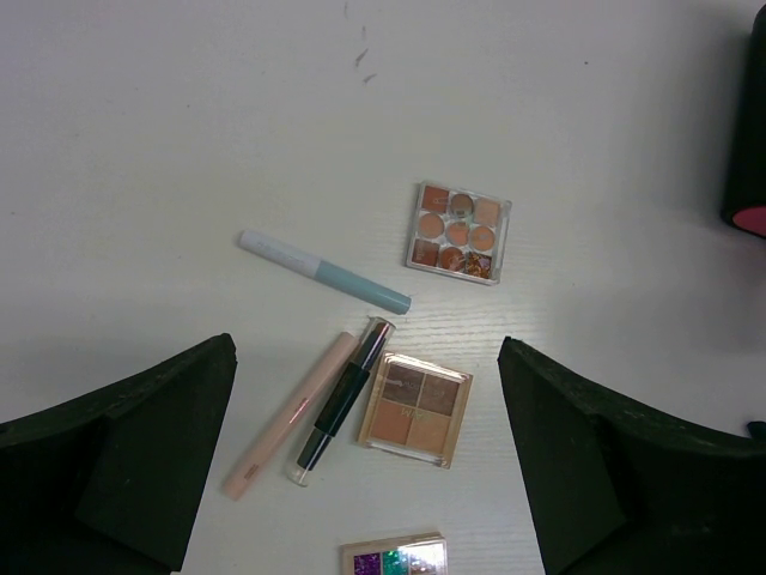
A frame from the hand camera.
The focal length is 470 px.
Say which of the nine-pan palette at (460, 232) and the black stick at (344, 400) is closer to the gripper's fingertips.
The black stick.

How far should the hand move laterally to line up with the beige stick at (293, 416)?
Left 55 mm.

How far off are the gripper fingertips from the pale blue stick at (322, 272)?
179 mm.

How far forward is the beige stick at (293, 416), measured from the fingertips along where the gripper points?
54 mm.

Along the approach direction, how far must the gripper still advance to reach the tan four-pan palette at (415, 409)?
64 mm.

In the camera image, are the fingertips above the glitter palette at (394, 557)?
Yes.

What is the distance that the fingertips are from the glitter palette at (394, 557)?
236 mm.

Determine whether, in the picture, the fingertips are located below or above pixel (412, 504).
Above.

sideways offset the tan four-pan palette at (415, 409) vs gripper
Right 27 mm.

